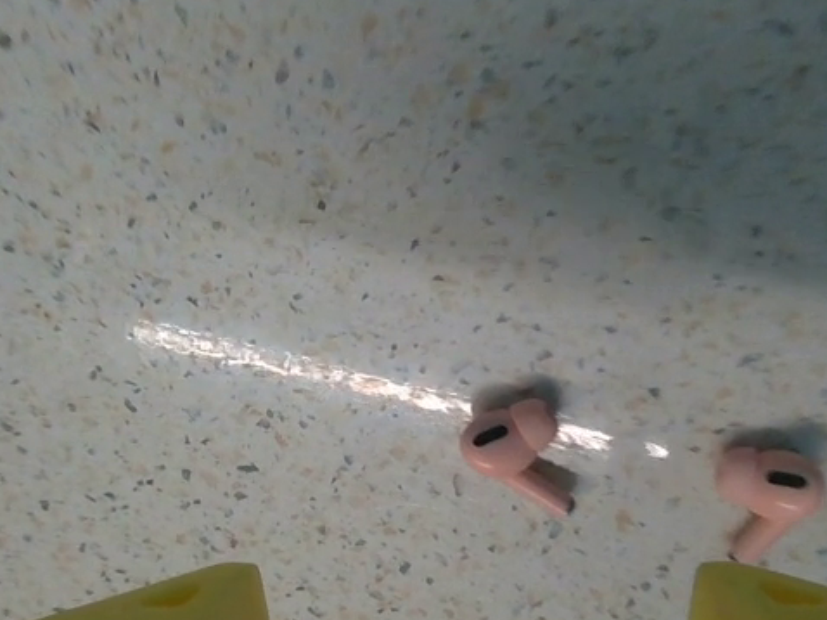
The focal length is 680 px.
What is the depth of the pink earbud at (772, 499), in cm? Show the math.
Real size ≈ 1.6 cm
Edge pixels: (743, 505), (825, 489)
Apparent size = √((825 - 743)² + (505 - 489)²) = 84 px
Depth = focal length × real size / apparent size = 680 × 1.6 / 84 = 13.0 cm
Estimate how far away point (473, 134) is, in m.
0.137
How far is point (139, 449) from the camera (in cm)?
17.6
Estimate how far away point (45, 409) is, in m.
0.176
